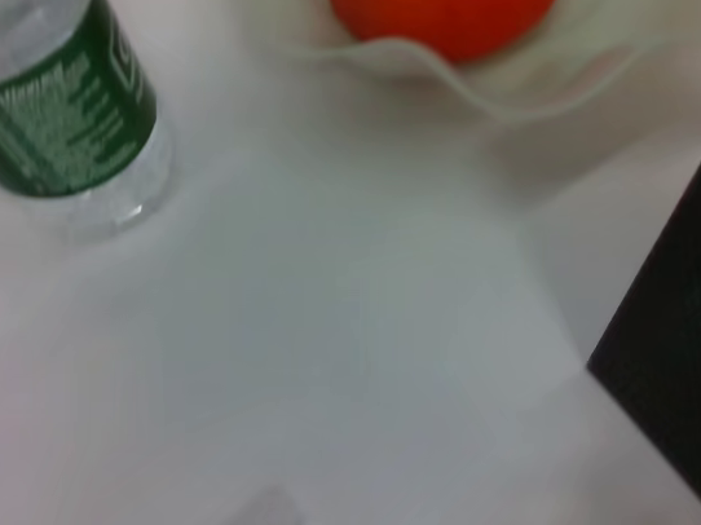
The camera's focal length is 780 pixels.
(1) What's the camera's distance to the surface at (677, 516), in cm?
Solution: 21.1 cm
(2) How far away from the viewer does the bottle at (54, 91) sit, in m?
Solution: 0.205 m
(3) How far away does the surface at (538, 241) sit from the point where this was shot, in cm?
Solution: 25.2 cm
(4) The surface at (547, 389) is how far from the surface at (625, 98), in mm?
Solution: 111 mm
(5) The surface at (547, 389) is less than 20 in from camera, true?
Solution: yes
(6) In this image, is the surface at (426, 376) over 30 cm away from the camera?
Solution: no
